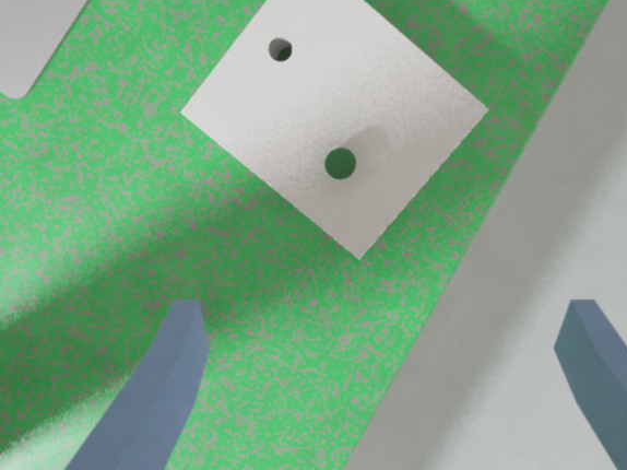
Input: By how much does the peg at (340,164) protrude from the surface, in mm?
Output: 17
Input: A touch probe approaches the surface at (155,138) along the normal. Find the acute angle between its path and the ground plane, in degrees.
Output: 90
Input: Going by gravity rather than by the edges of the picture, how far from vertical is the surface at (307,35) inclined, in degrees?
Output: 90
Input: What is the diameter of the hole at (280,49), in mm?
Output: 13
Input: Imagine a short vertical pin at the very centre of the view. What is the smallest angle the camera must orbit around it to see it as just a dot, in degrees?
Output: 12
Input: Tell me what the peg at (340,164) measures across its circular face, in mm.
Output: 16
